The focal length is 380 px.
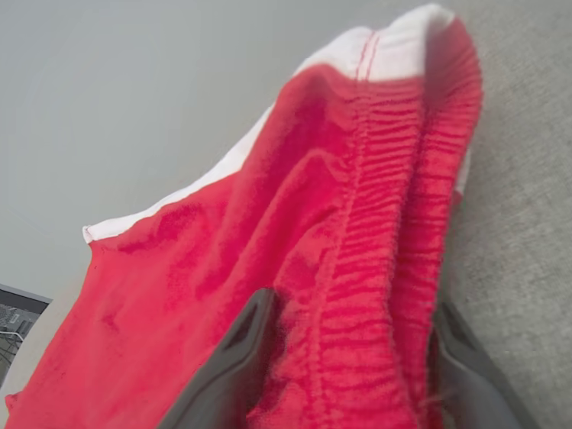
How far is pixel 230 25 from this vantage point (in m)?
0.52

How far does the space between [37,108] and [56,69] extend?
0.248 ft

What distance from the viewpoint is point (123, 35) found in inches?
20.93

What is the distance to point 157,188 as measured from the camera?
0.71 meters

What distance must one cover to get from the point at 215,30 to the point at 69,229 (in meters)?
0.48

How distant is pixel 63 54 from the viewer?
0.55 meters

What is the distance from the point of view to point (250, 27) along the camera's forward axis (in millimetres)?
520

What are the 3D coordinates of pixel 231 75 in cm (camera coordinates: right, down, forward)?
(-7.1, -18.8, 56.5)

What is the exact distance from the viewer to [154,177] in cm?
69.3

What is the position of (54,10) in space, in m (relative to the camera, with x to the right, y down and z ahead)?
(-0.269, -0.238, 0.513)

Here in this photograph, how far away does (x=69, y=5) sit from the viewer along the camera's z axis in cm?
51.0

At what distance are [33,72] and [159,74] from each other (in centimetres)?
16.1

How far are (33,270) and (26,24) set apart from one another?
53.0 centimetres

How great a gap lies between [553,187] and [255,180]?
9.5 centimetres

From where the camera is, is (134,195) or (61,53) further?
(134,195)

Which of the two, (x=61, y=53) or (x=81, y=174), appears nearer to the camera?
(x=61, y=53)

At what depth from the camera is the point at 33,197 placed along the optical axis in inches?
28.29

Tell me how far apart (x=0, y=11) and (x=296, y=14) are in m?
0.35

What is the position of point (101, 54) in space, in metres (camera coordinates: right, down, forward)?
(-0.232, -0.202, 0.549)

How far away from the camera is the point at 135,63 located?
557 mm
